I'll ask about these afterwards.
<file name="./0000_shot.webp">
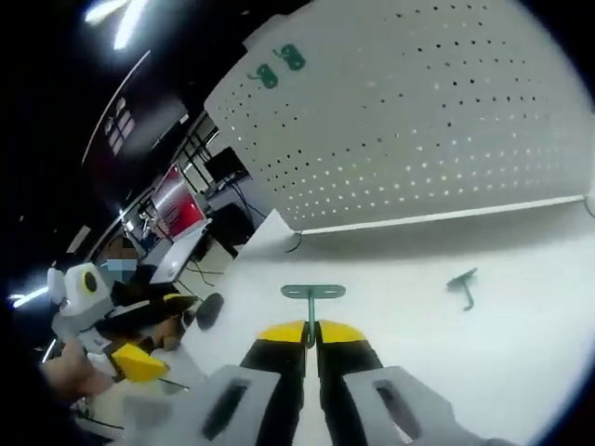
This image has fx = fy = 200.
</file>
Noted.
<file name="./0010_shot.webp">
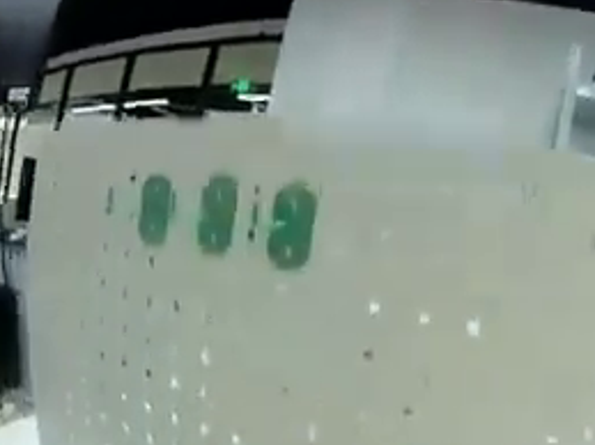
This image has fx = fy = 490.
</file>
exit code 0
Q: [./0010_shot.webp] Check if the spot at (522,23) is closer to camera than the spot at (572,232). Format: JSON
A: {"estimate": false}
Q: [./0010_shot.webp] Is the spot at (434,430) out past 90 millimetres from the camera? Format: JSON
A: {"estimate": true}
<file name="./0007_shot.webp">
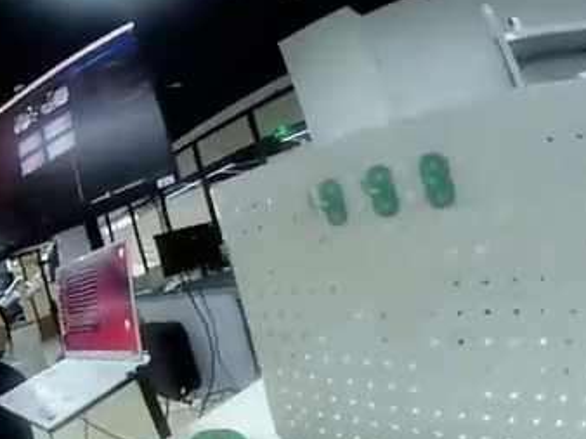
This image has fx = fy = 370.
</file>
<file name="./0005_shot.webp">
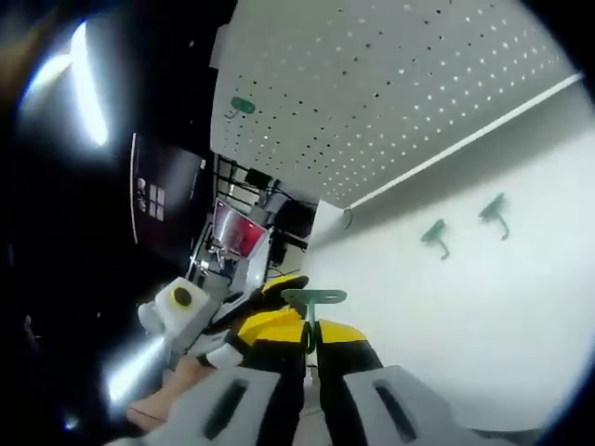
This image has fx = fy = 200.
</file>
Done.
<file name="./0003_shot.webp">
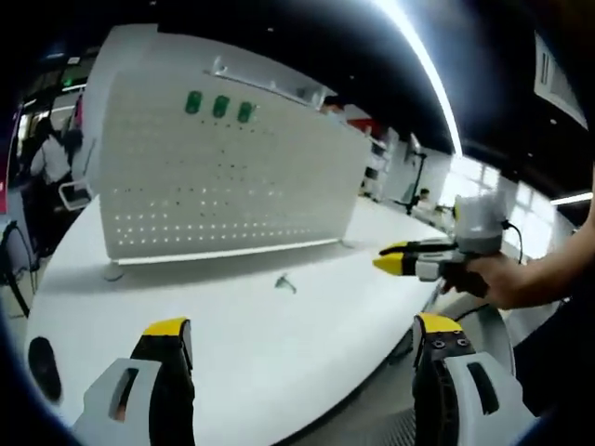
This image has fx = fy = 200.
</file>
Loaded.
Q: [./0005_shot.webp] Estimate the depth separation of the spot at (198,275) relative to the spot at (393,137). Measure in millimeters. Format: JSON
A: {"estimate_mm": 4933}
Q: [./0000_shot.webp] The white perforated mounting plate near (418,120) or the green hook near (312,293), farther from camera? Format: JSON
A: {"estimate": "white perforated mounting plate"}
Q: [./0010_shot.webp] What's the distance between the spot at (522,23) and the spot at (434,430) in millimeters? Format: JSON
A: {"estimate_mm": 2861}
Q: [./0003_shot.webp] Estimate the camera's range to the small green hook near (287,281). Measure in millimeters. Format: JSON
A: {"estimate_mm": 408}
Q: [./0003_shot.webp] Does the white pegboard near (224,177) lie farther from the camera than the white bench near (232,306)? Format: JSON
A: {"estimate": true}
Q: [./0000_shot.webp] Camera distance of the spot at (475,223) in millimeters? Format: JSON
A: {"estimate_mm": 225}
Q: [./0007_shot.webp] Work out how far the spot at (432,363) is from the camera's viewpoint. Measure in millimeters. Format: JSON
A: {"estimate_mm": 308}
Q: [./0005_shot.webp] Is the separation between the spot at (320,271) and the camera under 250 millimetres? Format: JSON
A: {"estimate": false}
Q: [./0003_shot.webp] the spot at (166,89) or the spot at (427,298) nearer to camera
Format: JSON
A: {"estimate": "spot at (166,89)"}
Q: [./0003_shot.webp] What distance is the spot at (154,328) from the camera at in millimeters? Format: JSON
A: {"estimate_mm": 76}
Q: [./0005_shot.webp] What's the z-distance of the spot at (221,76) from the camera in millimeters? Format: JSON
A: {"estimate_mm": 209}
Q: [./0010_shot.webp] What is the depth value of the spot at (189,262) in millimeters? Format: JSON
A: {"estimate_mm": 295}
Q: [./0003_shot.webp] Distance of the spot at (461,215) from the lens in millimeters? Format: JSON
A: {"estimate_mm": 173}
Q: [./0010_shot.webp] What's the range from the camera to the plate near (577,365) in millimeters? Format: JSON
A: {"estimate_mm": 191}
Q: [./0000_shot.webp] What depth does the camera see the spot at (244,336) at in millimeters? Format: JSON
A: {"estimate_mm": 302}
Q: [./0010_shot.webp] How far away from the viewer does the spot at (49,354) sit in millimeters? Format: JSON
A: {"estimate_mm": 376}
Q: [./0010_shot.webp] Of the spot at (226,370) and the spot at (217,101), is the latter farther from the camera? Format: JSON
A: {"estimate": true}
